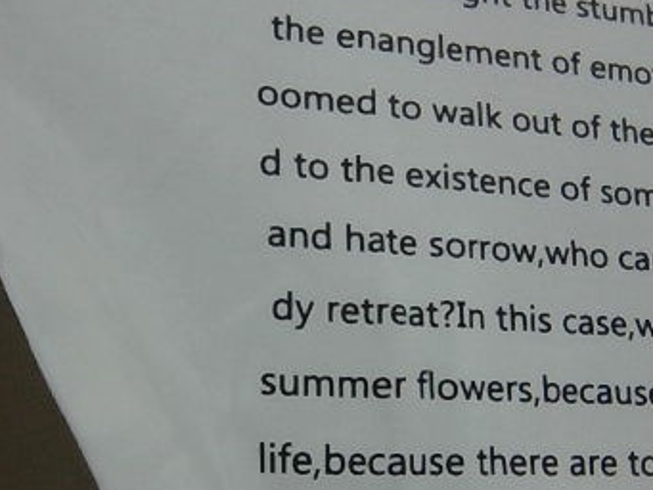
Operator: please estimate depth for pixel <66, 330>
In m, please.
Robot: ~0.230 m
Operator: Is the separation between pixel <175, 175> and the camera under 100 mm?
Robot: no
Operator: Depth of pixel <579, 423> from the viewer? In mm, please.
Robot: ~287 mm
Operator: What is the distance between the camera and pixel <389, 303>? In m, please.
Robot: ~0.277 m
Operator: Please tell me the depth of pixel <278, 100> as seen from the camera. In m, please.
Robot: ~0.280 m
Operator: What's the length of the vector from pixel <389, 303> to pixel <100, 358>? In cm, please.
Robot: ~9.3 cm
